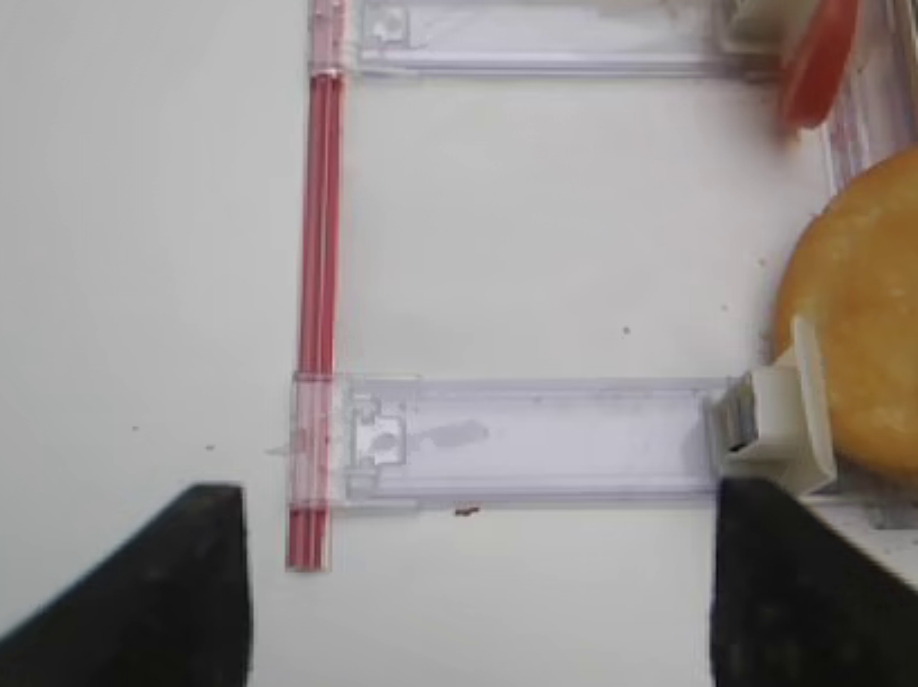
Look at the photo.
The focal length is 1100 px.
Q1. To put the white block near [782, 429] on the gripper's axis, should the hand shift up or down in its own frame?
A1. down

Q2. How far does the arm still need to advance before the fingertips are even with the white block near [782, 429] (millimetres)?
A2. 141

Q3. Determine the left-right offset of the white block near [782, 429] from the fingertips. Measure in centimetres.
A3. 7.7 right

